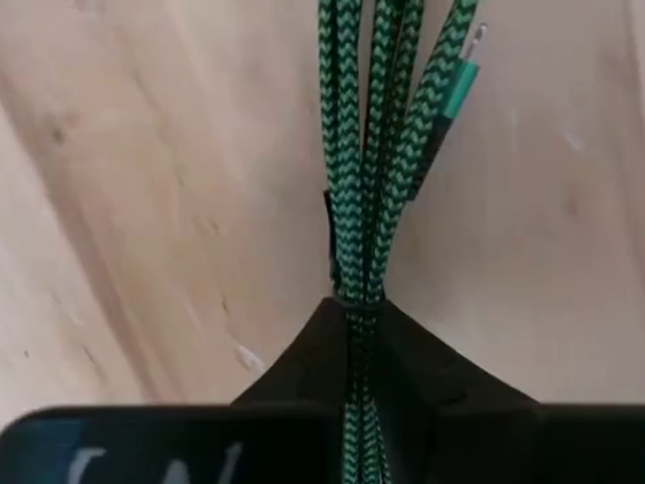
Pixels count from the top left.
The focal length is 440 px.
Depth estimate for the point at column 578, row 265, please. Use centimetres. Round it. Approx. 11 centimetres.
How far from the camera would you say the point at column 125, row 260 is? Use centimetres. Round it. Approx. 11 centimetres.
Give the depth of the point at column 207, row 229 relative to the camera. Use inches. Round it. Approx. 4 inches.
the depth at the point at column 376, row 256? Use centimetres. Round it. Approx. 9 centimetres.
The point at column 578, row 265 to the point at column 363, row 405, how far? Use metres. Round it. Approx. 0.06 metres.
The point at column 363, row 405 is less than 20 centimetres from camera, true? Yes.
